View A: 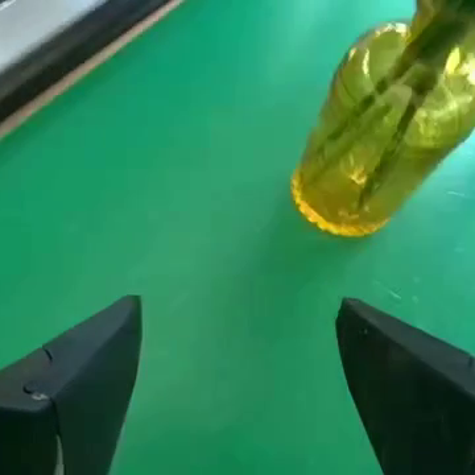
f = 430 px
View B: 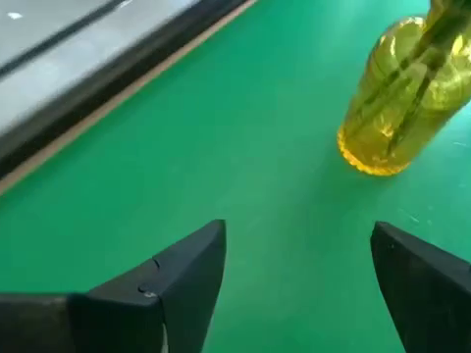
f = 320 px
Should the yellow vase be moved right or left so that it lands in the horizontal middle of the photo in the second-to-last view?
left
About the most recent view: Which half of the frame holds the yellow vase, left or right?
right
